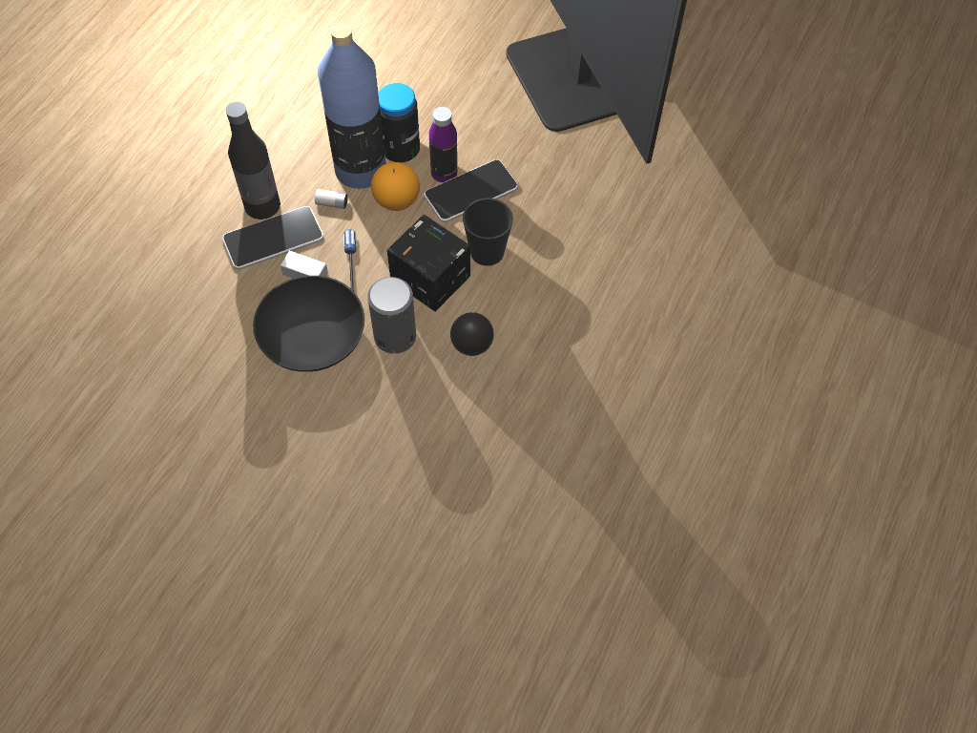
The distance separating the surface at (269, 125) and the phone located at (470, 189) is roughly 0.38 meters.
The distance separating the cup located at (488, 224) and the screwdriver located at (350, 249) is roughly 0.23 meters.
The distance separating the surface at (854, 150) and the jar located at (399, 122) is roughly 0.79 meters.
The distance separating the surface at (572, 90) and the surface at (437, 290) is roughly 0.51 meters.
The distance separating the surface at (383, 68) and the surface at (391, 267) is roughly 0.47 meters.
Relative to the camera, the phone located at (470, 189) sits at a depth of 1.82 meters.
The surface at (391, 267) sits 1.70 meters from the camera.
